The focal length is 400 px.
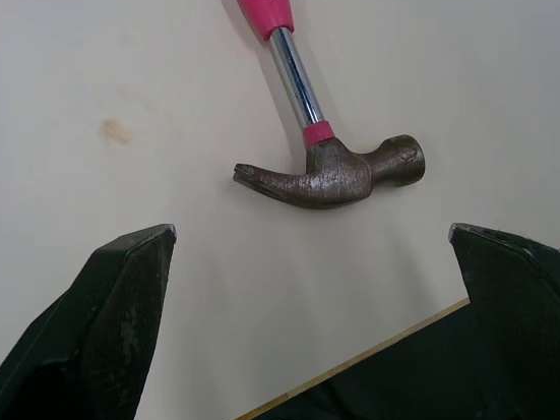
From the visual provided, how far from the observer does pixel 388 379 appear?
19.1cm

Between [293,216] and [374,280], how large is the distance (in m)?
0.042

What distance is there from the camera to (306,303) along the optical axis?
159mm

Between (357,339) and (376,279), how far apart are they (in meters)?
0.025

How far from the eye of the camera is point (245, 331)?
0.153 metres

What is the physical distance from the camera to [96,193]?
5.95 inches

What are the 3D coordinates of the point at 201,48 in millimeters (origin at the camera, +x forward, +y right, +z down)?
(168, -33, -69)

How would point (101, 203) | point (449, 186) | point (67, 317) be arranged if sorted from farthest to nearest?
point (449, 186) → point (101, 203) → point (67, 317)

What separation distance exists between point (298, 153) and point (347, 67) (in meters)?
0.047

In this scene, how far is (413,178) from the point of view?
0.541 feet

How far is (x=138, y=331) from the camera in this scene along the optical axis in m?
0.077

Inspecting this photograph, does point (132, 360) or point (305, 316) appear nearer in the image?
point (132, 360)

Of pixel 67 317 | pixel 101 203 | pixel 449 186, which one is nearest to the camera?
pixel 67 317

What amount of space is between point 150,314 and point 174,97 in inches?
4.14

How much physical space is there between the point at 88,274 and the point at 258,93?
0.119 m

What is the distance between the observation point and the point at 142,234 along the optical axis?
0.090m

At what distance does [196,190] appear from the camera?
158mm

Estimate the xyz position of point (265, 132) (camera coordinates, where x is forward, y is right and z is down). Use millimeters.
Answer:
(167, -6, -32)

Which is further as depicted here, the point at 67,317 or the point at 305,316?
the point at 305,316

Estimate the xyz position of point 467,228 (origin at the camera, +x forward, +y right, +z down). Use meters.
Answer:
(0.096, 0.045, 0.004)

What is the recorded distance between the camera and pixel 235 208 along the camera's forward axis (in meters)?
0.160
